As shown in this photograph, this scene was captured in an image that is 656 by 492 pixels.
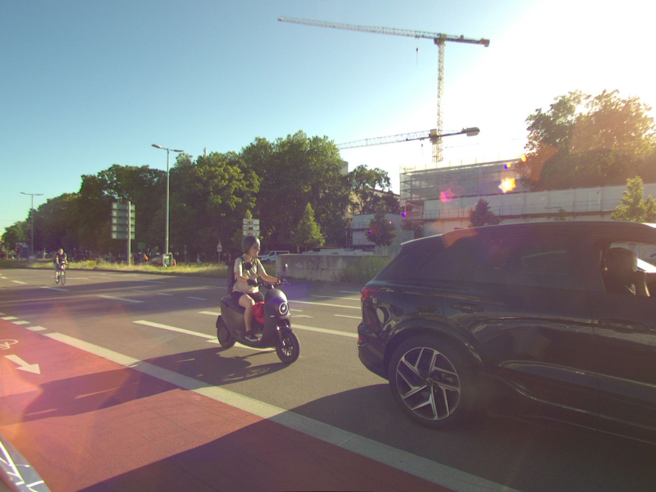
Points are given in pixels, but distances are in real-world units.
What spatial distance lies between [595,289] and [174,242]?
6113cm

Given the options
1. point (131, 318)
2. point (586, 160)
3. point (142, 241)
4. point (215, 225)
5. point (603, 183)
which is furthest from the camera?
point (215, 225)

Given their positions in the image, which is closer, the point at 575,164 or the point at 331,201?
the point at 575,164

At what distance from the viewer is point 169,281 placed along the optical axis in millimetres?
20399

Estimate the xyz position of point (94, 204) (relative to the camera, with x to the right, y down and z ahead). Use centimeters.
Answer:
(-4498, -780, 7860)

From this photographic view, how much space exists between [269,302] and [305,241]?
35710 mm

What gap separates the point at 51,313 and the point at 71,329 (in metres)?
2.86

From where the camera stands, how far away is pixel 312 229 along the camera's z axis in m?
40.7

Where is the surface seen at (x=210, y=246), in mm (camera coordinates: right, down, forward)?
(-17985, 66, 62141)

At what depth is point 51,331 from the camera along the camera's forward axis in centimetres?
779

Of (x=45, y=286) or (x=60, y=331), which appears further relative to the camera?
(x=45, y=286)

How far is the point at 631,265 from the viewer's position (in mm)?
3321

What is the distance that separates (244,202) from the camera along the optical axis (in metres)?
65.6

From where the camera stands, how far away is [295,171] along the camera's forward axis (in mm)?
79778

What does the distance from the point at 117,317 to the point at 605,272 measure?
949 centimetres

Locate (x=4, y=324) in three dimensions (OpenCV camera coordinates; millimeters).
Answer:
(-6803, 1595, 8560)

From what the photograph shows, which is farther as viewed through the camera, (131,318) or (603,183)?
(603,183)

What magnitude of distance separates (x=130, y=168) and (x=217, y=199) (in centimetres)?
2737

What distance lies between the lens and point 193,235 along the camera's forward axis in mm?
63758

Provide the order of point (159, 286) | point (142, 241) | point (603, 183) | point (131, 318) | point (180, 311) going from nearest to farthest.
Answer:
point (131, 318), point (180, 311), point (159, 286), point (603, 183), point (142, 241)

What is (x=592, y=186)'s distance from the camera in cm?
4260

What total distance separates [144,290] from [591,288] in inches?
636

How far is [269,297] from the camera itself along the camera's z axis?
18.6 feet
